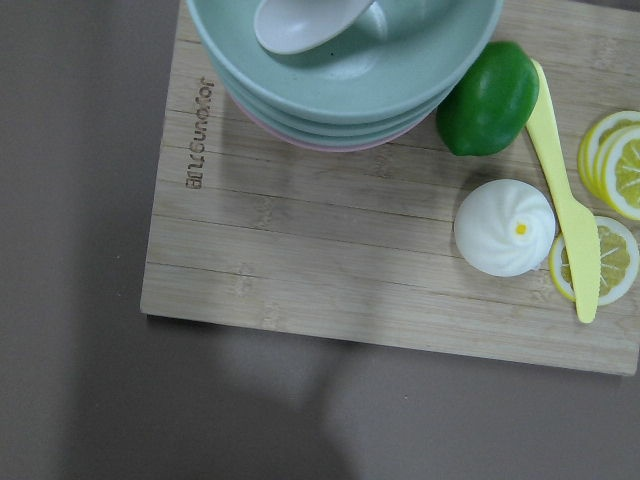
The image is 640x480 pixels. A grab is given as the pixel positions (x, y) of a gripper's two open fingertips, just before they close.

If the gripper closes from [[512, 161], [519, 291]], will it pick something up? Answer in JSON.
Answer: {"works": true}

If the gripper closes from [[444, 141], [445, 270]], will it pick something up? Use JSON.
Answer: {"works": false, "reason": "slips"}

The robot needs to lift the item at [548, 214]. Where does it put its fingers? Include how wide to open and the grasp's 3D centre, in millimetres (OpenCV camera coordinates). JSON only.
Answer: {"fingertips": [[496, 291], [498, 164]], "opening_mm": 82, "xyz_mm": [113, -7, 296]}

